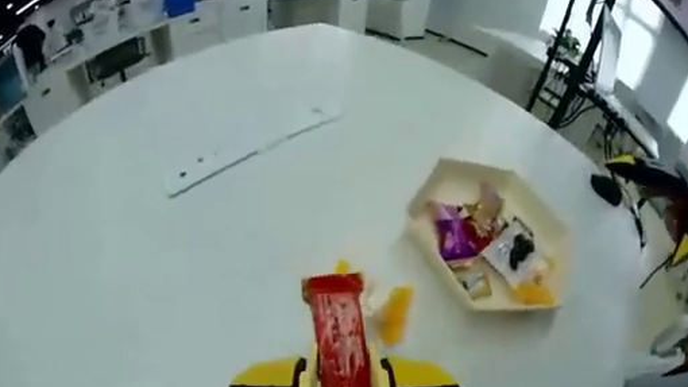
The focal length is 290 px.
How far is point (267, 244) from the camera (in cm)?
27.4
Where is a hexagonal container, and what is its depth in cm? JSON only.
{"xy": [547, 228], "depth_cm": 29.8}
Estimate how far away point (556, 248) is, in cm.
27.9
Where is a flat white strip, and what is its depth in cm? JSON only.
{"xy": [246, 149], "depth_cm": 36.1}
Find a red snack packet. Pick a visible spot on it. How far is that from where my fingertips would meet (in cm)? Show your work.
Where the fingertips would meet: pixel (337, 345), depth: about 12.4 cm
Red snack packet: pixel (343, 345), depth: about 13.3 cm
Ahead = object depth - fingertip depth = 13.3 - 12.4 = 0.9 cm
Right of the fingertips: about 0.3 cm
Down from the fingertips: about 0.4 cm
Distance = sqrt(ahead^2 + right^2 + down^2) = sqrt(0.9^2 + 0.3^2 + 0.4^2) = 1.0 cm
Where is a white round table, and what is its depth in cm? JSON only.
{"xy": [145, 271], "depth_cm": 24.2}
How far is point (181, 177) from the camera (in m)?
0.32
